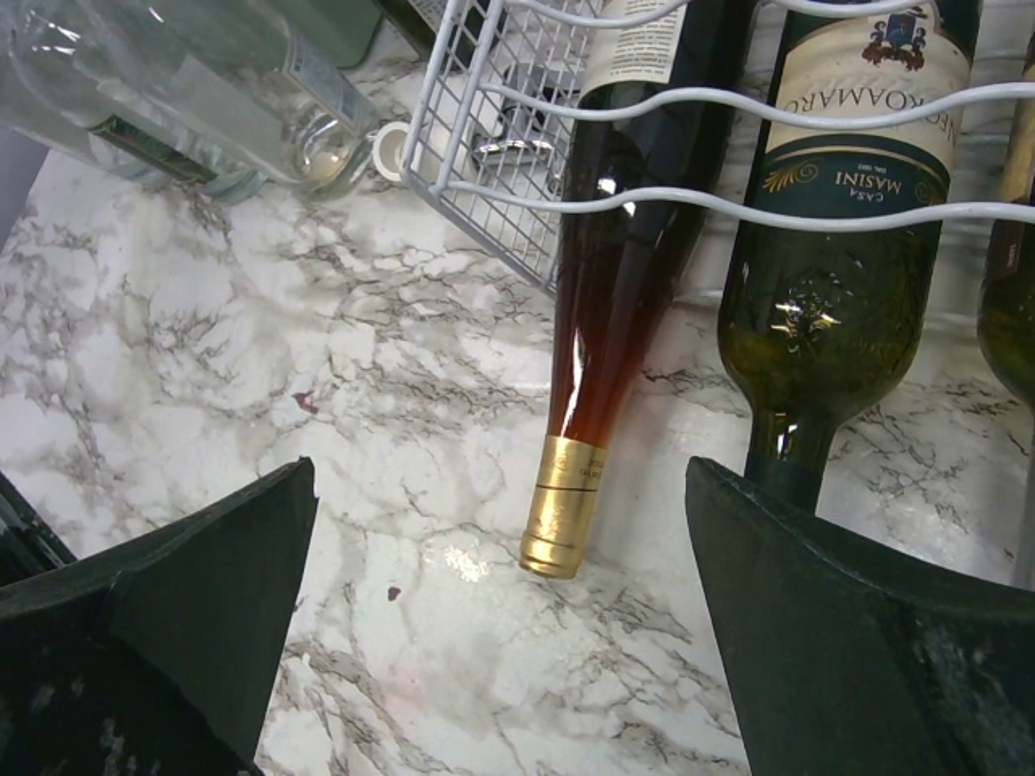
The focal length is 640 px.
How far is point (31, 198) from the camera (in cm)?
68.4
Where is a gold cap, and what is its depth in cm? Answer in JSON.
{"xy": [573, 464], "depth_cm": 28.4}
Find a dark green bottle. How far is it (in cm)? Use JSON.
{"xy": [1008, 291], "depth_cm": 21.6}
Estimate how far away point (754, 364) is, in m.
0.244
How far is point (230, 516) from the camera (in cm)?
10.8
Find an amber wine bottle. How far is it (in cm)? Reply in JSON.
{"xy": [623, 254], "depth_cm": 27.6}
